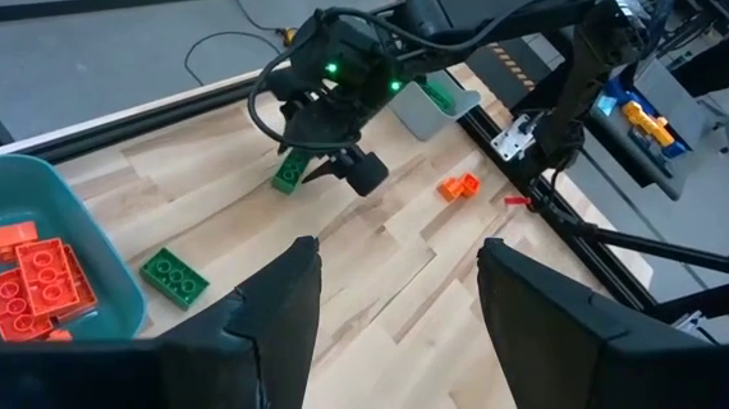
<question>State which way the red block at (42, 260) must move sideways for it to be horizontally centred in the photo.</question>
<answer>Right</answer>
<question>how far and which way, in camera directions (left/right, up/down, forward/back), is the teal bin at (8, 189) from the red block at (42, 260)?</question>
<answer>Left by 4.3 centimetres, up by 6.3 centimetres, forward by 1.4 centimetres</answer>
